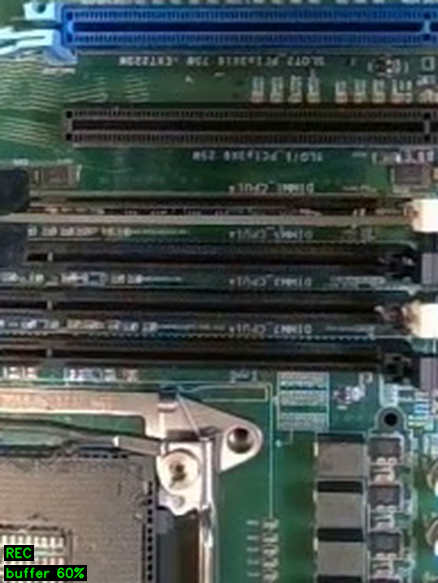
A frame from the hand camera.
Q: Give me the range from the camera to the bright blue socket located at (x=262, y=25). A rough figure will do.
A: Approx. 181 mm.
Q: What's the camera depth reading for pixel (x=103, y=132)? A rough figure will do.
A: Approx. 186 mm.
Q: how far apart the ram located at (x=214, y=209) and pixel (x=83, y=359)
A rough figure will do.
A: Approx. 43 mm.
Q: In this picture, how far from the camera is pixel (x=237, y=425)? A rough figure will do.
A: Approx. 198 mm.
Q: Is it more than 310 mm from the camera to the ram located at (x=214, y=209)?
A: No.
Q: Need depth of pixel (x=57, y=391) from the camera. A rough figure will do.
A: Approx. 200 mm.
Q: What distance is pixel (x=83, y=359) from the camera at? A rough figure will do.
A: Approx. 198 mm.
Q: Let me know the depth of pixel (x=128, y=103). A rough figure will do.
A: Approx. 190 mm.
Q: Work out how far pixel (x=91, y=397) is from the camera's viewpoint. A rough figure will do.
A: Approx. 200 mm.
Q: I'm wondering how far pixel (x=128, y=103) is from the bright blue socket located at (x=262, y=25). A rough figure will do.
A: Approx. 33 mm.
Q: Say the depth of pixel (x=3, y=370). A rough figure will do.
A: Approx. 200 mm.
